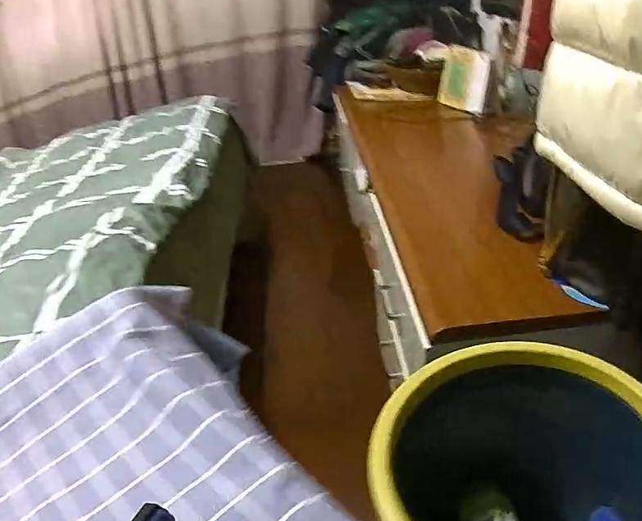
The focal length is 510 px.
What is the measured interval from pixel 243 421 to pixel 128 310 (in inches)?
5.79

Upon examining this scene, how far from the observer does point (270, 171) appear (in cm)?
292.6

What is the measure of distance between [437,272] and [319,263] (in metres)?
1.264

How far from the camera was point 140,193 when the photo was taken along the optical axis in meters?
1.140

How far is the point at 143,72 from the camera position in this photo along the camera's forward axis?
8.676 feet

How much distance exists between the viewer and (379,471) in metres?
0.299

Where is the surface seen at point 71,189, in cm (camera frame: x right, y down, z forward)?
(-71.3, -23.6, 132.8)

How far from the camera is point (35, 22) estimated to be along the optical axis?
2413 mm

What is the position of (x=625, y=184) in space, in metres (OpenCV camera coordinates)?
(0.252, -0.077, 0.372)

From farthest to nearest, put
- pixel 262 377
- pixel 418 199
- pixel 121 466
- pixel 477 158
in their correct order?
pixel 262 377 → pixel 477 158 → pixel 418 199 → pixel 121 466

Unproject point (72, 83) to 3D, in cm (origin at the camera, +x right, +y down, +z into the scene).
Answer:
(-146.5, -111.8, 262.3)

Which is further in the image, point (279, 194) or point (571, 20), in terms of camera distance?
point (279, 194)

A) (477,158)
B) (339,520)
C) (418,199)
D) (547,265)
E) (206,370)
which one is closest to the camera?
(339,520)

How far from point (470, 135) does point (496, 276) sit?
0.720 metres

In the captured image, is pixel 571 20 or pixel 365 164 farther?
pixel 365 164

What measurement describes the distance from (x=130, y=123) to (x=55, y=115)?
119.3cm

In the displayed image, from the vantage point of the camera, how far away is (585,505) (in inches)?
14.99

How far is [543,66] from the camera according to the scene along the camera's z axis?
1.761ft

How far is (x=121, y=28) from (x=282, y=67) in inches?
38.06

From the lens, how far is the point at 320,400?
4.453 ft

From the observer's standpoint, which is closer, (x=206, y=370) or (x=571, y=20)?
(x=206, y=370)

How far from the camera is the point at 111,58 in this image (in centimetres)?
259.0

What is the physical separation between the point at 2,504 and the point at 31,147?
10.103 feet
